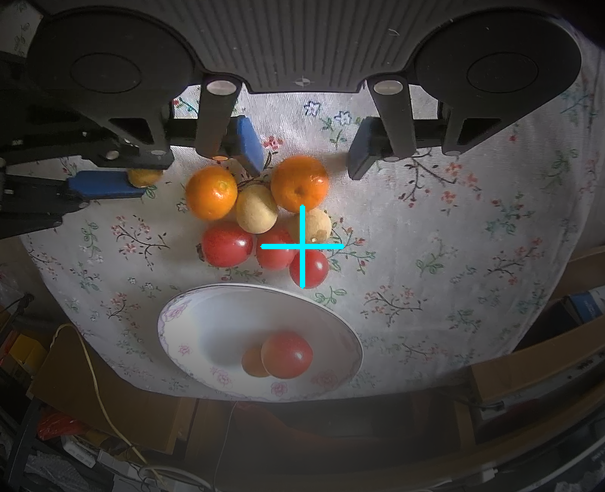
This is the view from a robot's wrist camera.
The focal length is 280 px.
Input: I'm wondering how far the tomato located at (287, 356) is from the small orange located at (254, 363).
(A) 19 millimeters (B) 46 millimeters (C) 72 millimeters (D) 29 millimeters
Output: (B) 46 millimeters
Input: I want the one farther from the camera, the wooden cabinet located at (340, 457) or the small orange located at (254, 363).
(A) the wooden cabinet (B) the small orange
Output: (A) the wooden cabinet
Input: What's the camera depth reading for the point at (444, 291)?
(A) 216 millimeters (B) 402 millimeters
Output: (A) 216 millimeters
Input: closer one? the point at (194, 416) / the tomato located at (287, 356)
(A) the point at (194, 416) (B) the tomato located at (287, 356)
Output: (B) the tomato located at (287, 356)
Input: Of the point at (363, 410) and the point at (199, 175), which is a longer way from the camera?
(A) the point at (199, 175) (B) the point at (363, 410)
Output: (B) the point at (363, 410)
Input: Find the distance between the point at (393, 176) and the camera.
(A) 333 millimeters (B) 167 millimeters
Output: (B) 167 millimeters
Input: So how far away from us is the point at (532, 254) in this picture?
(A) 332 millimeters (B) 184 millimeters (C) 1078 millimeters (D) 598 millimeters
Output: (B) 184 millimeters
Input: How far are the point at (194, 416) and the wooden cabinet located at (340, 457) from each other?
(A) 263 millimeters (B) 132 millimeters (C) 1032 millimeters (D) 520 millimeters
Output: (A) 263 millimeters
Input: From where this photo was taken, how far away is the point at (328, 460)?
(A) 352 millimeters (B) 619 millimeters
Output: (A) 352 millimeters
